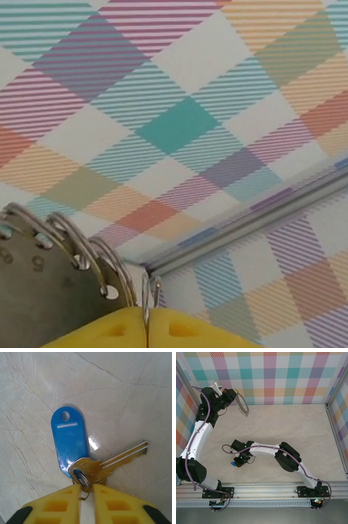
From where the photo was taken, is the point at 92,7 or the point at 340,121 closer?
the point at 92,7

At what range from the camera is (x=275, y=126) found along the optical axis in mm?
657

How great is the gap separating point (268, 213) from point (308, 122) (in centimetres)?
26.9

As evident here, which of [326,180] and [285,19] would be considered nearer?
[285,19]

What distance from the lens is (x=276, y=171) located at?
2.570ft

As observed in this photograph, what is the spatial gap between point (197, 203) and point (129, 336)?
0.727m

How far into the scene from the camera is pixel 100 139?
56.1cm

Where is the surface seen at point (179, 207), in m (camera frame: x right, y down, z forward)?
(0.009, 0.060, 0.795)

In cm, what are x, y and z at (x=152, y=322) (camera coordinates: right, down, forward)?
(-0.4, 2.8, 8.3)

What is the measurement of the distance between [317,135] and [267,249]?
28.1 cm

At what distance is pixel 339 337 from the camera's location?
0.786 metres

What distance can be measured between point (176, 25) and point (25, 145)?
23.2 cm

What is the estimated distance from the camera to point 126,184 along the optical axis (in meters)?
0.672

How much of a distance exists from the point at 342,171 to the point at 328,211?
3.18 inches

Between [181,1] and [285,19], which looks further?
[285,19]

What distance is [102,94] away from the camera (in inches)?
19.42

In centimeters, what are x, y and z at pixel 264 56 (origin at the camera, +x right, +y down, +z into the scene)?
(10.5, -13.7, 52.1)

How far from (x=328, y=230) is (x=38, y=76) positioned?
2.049 feet

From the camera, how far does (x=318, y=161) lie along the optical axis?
795mm

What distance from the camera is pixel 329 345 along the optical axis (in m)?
0.791

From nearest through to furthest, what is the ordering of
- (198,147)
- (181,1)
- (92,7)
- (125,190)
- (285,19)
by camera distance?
(92,7)
(181,1)
(285,19)
(198,147)
(125,190)

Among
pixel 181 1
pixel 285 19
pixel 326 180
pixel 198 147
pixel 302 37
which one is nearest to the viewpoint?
pixel 181 1

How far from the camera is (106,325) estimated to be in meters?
0.082
